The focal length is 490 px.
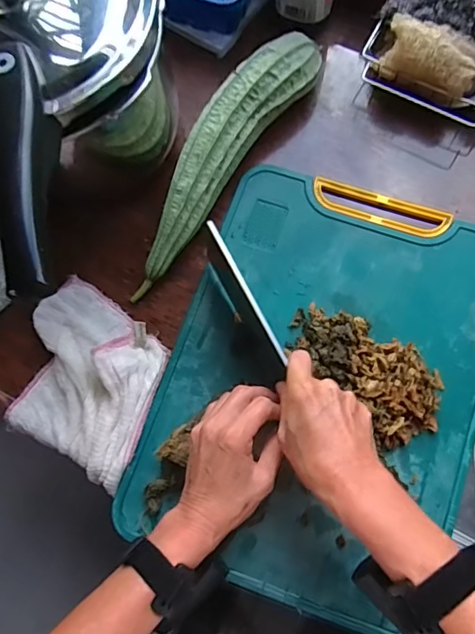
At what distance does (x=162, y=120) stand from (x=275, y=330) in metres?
0.24

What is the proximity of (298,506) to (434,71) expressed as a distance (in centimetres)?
44.1

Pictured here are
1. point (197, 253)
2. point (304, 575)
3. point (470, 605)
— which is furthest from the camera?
point (197, 253)

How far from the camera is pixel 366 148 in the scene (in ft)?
1.75

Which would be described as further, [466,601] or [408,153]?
[408,153]

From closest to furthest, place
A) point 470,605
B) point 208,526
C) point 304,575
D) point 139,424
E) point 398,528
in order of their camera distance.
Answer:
point 470,605
point 398,528
point 208,526
point 304,575
point 139,424

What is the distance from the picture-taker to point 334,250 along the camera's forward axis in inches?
19.37

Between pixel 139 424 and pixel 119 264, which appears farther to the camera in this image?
pixel 119 264

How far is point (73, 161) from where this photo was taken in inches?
19.74

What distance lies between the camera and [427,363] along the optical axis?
46.1cm

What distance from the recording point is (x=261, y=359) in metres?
0.48

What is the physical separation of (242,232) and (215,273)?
2.09 inches

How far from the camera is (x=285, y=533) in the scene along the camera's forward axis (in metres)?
0.43

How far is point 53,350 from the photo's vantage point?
48.0cm

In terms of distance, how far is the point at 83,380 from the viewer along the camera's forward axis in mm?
476

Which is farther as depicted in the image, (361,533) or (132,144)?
(132,144)

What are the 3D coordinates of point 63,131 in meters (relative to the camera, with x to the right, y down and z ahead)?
(-0.134, -0.142, 0.385)

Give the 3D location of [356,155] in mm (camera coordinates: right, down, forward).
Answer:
(131, -176, 534)

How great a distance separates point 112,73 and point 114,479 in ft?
1.13

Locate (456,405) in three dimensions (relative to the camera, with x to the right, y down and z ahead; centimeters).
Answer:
(20.8, 8.4, 45.2)

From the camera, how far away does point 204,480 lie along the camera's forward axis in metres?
0.38

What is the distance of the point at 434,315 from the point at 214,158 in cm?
26.6

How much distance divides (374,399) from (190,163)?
28.7 centimetres
